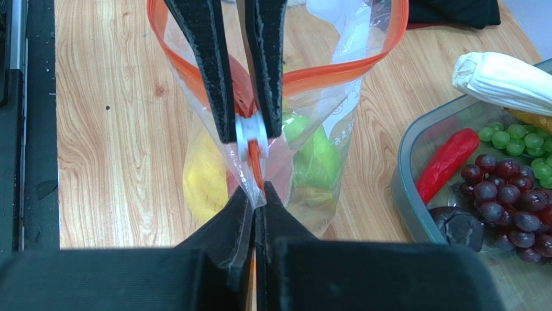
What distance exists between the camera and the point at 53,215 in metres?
0.324

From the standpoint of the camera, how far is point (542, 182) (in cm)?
42.1

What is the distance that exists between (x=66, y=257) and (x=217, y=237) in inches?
2.13

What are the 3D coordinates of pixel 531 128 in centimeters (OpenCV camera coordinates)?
(31.2, -3.4, 43.1)

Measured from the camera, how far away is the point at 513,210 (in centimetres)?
35.6

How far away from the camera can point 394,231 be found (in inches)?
15.18

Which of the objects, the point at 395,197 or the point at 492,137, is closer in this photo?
the point at 395,197

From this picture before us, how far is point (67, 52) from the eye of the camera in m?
0.394

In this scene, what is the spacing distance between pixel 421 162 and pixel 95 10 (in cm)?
46.5

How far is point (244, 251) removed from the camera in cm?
7.9

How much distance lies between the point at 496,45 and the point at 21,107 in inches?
26.43

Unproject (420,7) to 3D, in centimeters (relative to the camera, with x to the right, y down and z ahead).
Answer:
(21.3, -21.8, 50.7)

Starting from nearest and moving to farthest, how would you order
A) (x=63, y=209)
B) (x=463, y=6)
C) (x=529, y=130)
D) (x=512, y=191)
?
(x=63, y=209) → (x=512, y=191) → (x=529, y=130) → (x=463, y=6)

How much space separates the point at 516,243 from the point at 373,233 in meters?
0.138

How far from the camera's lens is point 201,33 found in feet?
0.270

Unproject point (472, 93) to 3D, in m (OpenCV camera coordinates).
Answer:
(0.199, -0.063, 0.354)

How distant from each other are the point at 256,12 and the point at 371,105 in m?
0.393

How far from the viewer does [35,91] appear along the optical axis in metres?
0.372

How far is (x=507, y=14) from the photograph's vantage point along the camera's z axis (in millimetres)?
582

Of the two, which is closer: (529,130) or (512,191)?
(512,191)

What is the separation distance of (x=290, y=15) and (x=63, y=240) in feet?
1.324

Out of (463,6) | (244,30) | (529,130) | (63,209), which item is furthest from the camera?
(463,6)
